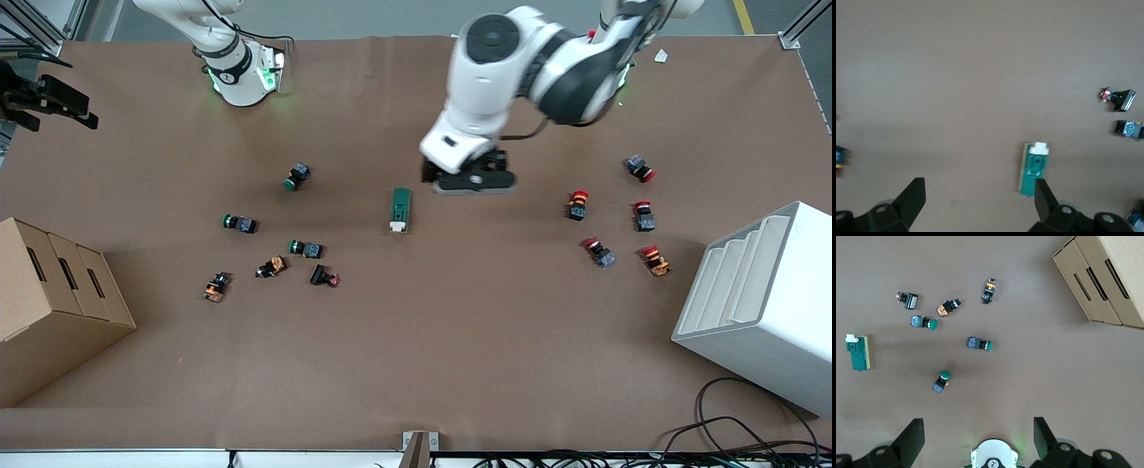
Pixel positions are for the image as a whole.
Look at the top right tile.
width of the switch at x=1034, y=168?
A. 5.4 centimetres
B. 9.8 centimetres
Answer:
A
